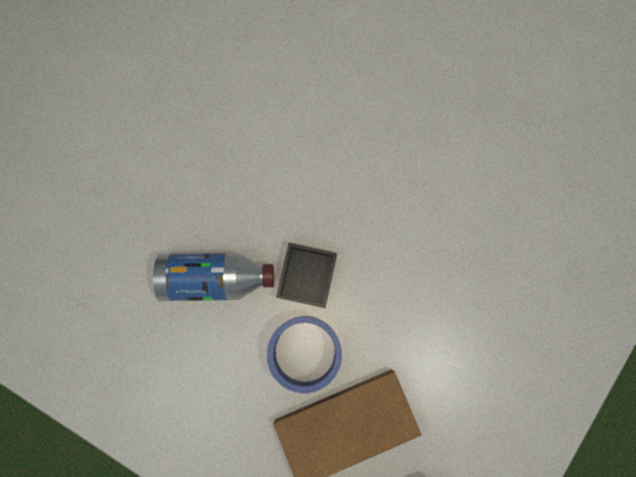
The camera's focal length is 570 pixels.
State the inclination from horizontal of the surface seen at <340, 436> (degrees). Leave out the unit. 0
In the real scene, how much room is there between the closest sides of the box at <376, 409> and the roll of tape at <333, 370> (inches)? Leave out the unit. 0.7
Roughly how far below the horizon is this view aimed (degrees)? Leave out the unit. 83
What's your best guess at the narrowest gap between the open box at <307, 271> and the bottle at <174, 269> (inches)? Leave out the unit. 0.2
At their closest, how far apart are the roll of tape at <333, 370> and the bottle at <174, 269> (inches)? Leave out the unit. 1.8
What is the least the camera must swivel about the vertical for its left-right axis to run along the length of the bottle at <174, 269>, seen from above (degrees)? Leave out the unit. 1
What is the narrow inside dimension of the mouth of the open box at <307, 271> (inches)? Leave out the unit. 2.2
